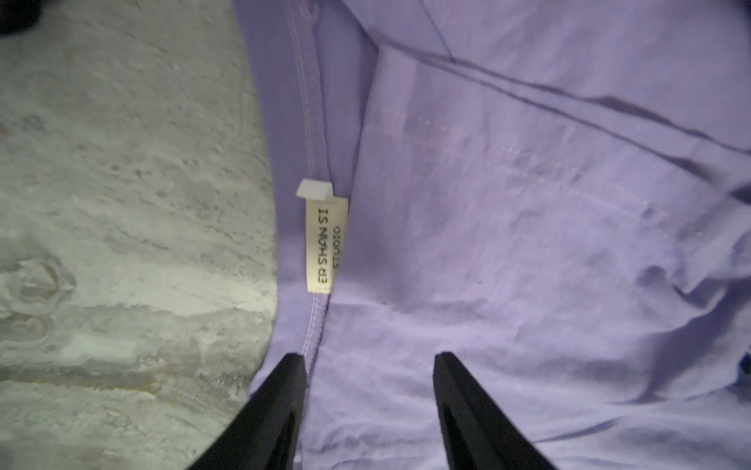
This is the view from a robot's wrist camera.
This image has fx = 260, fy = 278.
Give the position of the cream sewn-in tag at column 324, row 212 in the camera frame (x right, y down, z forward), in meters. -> (-0.018, -0.003, 0.104)
